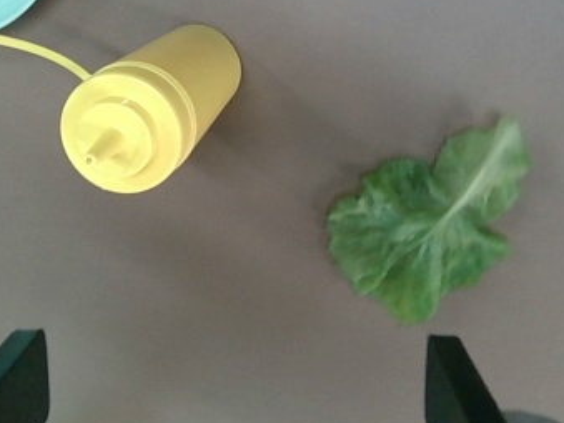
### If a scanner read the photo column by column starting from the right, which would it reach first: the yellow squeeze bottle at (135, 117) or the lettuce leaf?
the lettuce leaf

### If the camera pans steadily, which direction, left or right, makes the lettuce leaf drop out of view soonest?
left

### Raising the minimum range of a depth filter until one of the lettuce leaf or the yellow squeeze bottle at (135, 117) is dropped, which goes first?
the yellow squeeze bottle

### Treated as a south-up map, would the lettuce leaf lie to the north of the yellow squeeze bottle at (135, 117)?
yes

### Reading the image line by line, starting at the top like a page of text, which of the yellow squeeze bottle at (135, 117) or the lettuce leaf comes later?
the lettuce leaf

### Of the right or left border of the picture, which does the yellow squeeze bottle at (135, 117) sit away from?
right

